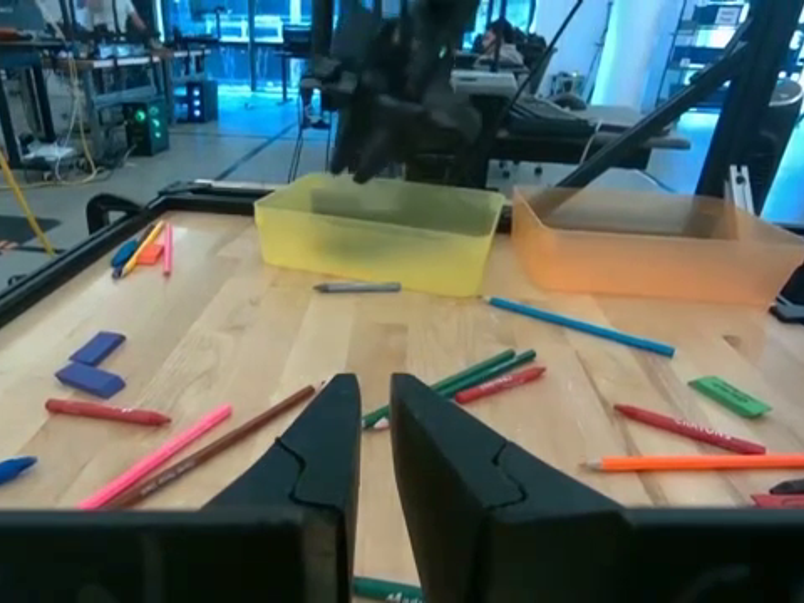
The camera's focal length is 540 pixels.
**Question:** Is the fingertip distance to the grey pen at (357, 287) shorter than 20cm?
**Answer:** No.

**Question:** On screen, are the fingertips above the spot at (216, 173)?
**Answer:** No.

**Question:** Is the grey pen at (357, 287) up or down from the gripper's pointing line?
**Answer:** Down.

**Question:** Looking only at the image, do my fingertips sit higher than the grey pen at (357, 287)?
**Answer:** No.

